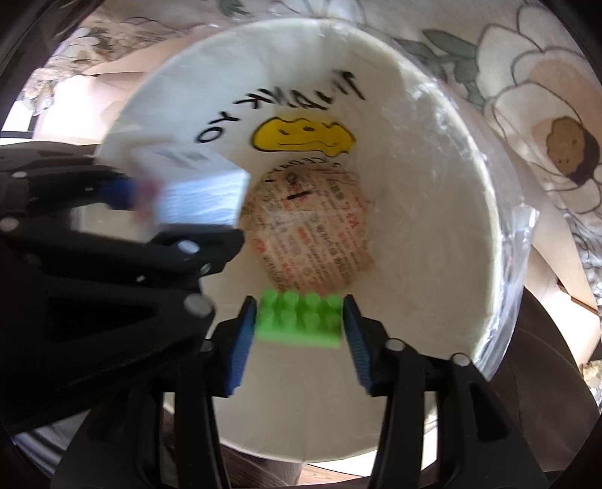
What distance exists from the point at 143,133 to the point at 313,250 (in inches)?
11.49

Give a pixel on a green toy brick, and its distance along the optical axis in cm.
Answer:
[299,320], 10.0 cm

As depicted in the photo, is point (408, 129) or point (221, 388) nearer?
point (221, 388)

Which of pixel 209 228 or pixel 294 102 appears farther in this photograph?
pixel 294 102

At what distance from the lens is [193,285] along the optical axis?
0.07 metres

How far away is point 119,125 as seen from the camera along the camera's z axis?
9.6cm

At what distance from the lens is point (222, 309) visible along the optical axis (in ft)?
0.76

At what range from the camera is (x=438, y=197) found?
3.68 inches

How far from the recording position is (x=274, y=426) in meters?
0.13

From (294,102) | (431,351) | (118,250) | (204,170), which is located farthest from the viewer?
(294,102)

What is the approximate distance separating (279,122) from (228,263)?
188 mm

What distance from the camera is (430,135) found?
74 mm

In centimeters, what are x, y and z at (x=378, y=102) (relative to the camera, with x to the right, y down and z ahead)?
(4.0, -7.2, 9.3)

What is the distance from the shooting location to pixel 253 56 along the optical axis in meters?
0.09

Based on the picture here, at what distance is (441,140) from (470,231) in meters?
0.04

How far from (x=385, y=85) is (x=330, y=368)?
0.20 meters

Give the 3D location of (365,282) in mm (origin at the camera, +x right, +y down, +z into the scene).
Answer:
(80, 43, 268)

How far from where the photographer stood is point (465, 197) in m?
0.07
